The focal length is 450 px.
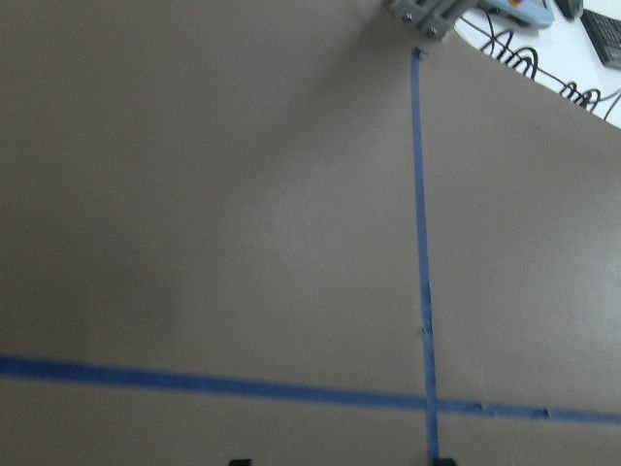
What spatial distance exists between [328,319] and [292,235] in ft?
0.203

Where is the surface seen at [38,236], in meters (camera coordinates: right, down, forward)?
(-0.142, 0.000, 0.235)

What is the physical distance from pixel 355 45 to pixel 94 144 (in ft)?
0.822

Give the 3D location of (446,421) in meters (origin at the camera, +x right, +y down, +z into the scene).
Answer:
(0.098, 0.134, 0.324)

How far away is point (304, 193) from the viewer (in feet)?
1.066

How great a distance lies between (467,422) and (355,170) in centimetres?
20.7

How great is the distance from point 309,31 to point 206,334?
269 mm

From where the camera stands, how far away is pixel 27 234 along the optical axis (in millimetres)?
233

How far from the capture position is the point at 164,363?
0.242 meters

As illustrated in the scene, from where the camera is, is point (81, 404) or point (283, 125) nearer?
point (81, 404)

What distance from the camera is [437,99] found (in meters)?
0.443

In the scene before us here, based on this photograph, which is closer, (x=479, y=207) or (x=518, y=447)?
(x=518, y=447)

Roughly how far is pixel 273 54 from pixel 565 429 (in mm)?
394

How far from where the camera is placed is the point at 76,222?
24.5 cm

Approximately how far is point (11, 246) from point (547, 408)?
40.7 cm

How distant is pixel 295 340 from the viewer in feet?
0.936

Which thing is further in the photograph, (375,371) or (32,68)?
(375,371)

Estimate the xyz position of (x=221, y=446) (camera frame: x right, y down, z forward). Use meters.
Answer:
(-0.048, 0.114, 0.243)

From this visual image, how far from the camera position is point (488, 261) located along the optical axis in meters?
0.401

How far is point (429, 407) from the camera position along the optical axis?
1.051 feet

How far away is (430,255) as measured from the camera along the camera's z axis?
1.207 feet

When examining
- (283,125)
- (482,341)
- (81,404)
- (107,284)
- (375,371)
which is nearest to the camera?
(81,404)

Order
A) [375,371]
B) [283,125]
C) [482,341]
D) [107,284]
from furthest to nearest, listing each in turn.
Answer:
[482,341]
[283,125]
[375,371]
[107,284]
